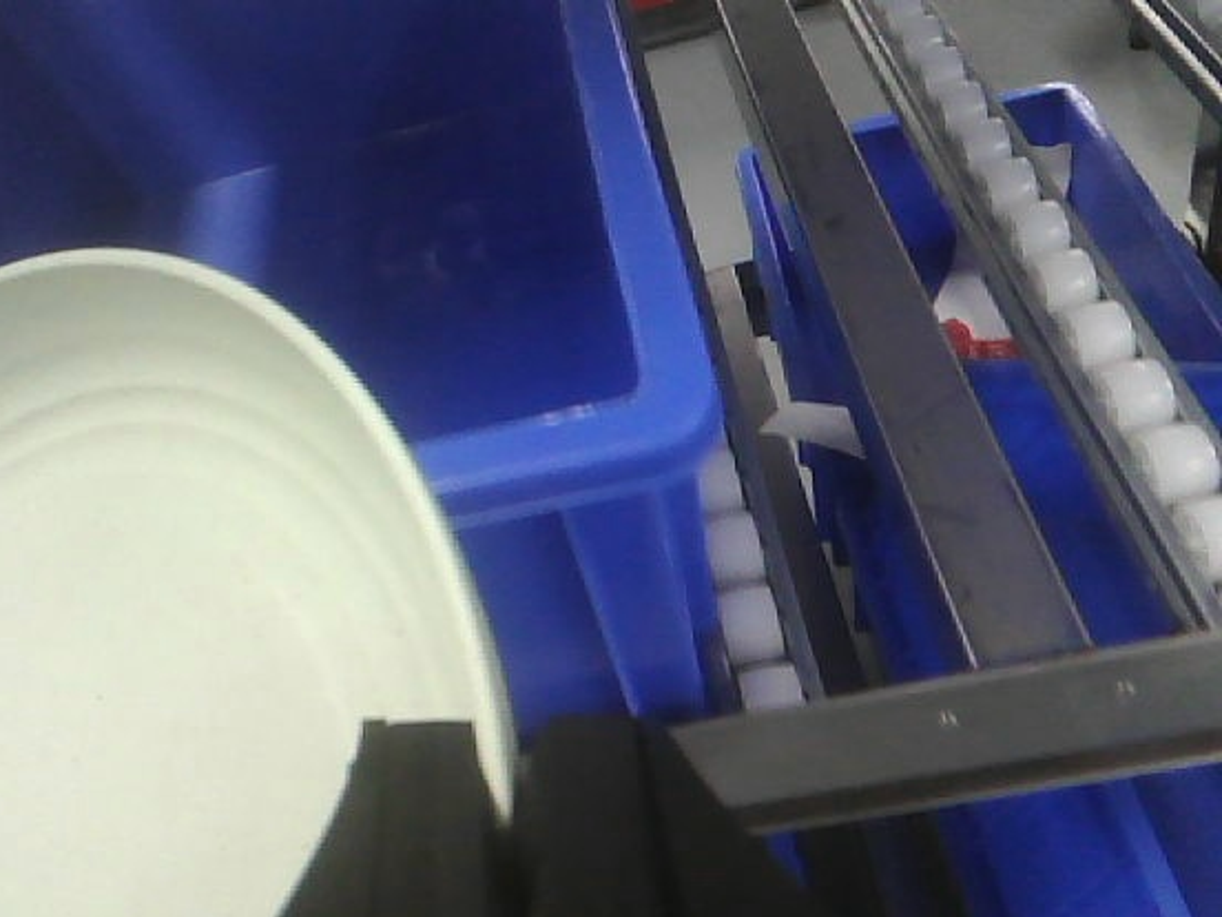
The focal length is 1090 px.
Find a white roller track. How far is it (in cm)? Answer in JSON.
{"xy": [1103, 331], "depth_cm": 45.9}
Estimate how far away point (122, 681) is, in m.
0.17
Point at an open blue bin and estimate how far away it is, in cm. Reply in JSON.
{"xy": [470, 269], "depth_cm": 59.1}
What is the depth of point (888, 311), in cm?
45.7
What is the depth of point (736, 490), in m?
0.45
